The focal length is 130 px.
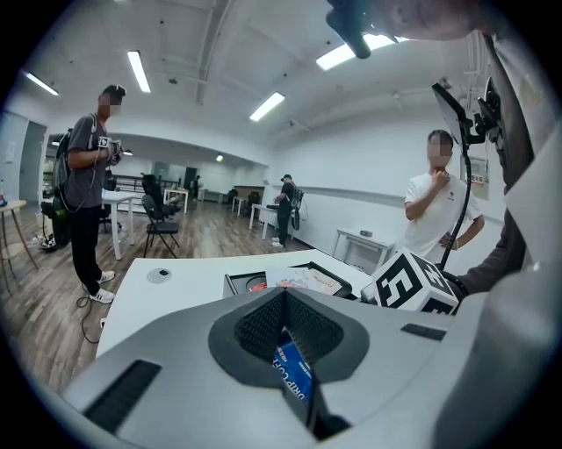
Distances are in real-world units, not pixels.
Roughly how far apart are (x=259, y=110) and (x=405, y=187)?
10.107 ft

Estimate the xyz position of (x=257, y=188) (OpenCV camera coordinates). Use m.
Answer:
(-1.128, -1.488, 5.671)

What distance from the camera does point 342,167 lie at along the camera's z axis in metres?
2.473

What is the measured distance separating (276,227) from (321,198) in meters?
1.824

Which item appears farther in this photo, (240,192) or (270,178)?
(240,192)

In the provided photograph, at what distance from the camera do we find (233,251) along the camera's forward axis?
7.049 ft

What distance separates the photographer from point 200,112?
2778mm

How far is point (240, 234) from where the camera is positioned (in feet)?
10.093

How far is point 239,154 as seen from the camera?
3.792 meters

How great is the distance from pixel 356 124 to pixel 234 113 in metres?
3.362

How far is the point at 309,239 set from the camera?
321.9 cm

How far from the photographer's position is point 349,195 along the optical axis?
95.83 inches

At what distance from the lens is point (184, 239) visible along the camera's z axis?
6.670 feet

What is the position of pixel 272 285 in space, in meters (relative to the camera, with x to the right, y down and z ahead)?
(-0.019, 0.109, 0.217)

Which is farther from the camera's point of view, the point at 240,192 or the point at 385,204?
the point at 240,192

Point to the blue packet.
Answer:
(294, 376)

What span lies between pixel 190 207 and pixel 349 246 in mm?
5711

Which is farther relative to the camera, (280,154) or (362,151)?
(280,154)
